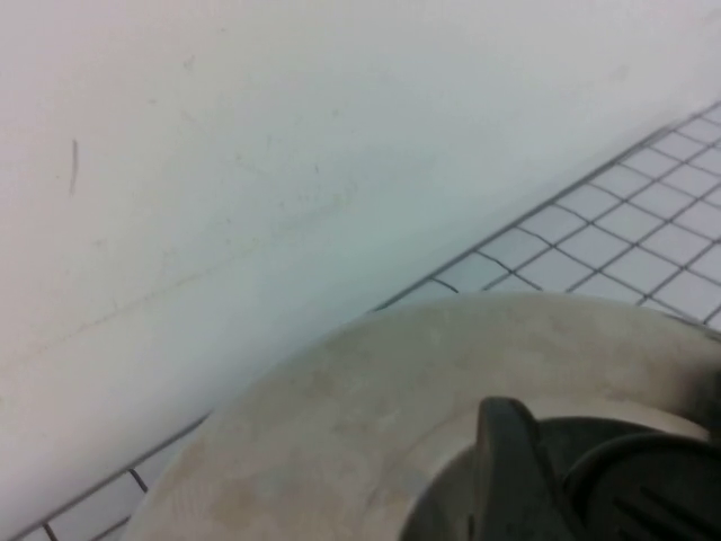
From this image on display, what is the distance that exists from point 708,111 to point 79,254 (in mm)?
710

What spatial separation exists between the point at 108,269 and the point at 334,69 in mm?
170

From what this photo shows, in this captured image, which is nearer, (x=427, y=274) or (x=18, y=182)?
(x=18, y=182)

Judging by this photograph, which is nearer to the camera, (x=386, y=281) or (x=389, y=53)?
(x=389, y=53)

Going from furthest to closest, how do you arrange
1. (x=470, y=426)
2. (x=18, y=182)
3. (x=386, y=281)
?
(x=386, y=281)
(x=18, y=182)
(x=470, y=426)

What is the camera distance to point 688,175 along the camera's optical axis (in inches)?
25.96

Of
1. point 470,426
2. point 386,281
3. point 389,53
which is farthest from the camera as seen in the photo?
point 386,281

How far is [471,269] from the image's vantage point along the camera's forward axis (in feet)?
1.821

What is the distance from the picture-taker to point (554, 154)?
1.980 feet

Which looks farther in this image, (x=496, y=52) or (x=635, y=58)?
(x=635, y=58)

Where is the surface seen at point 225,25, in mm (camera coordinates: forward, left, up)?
(340, 65, 126)

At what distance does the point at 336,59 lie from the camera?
39.4 centimetres

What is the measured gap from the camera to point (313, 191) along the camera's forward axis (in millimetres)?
431

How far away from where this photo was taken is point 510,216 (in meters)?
0.601

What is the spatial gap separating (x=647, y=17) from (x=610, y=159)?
13.4 centimetres

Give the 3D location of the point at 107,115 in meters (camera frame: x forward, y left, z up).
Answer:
(0.321, 0.116, 0.077)

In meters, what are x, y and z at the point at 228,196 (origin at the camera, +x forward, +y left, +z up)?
(0.388, 0.073, 0.048)

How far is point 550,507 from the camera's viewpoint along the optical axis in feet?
0.257

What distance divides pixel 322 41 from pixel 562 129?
28.8 centimetres

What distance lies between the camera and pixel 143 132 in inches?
13.27

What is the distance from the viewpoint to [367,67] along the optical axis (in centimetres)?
41.3

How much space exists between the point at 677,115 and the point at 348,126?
46.2 cm
